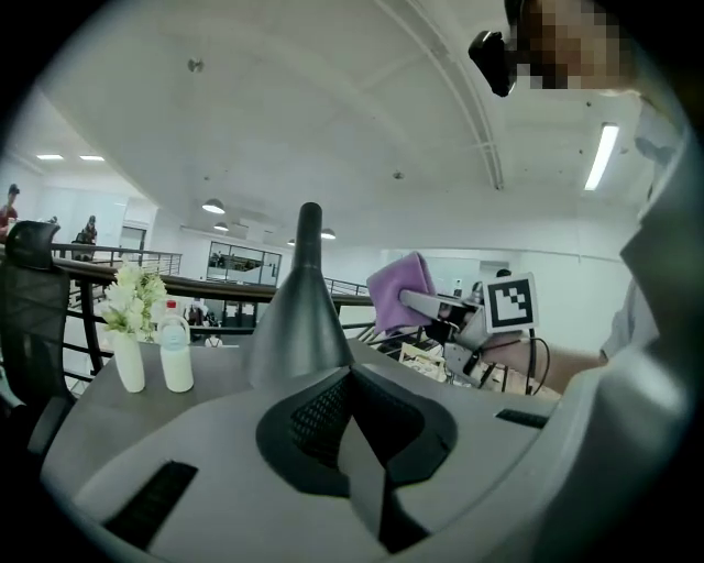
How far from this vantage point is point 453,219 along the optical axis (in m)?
2.981

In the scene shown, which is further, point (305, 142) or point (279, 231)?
point (279, 231)

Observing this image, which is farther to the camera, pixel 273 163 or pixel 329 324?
pixel 273 163

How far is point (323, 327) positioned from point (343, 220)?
17.936ft

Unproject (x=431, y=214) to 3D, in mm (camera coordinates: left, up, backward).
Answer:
(-1779, 1474, -3319)

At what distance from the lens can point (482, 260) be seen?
3452 mm

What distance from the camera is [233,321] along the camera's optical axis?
5757 millimetres

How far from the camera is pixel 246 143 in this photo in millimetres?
2219

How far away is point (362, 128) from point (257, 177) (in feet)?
9.015

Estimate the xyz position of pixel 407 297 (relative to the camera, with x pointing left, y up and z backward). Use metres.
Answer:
(-0.089, -0.026, -0.254)

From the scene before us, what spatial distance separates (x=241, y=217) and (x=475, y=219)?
705.3 cm

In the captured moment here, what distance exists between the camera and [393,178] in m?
3.208

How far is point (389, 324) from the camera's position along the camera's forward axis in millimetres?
273

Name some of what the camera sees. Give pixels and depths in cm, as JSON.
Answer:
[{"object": "cloth", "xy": [395, 290], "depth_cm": 27.8}, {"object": "lamp", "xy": [300, 318], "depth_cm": 17.9}]

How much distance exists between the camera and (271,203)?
4.586 meters

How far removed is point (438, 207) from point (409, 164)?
113.0 cm

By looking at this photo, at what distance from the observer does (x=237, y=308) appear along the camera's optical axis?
6042mm

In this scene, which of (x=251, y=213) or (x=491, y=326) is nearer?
(x=491, y=326)
